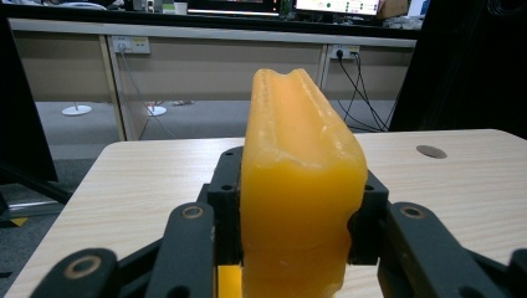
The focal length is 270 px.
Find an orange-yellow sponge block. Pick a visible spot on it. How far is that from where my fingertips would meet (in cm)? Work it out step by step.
Where the fingertips would meet: pixel (286, 166), depth ≈ 11.4 cm
Orange-yellow sponge block: pixel (305, 170), depth ≈ 6.6 cm
Forward = object depth - fingertip depth = 6.6 - 11.4 = -4.8 cm
Right of the fingertips ≈ 0.1 cm
Down from the fingertips ≈ -0.2 cm
Distance = sqrt(forward^2 + right^2 + down^2) = sqrt((-4.8)^2 + 0.1^2 + (-0.2)^2) = 4.8 cm
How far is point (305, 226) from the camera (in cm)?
7.1
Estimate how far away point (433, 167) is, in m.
0.450
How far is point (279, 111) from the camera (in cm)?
9.2
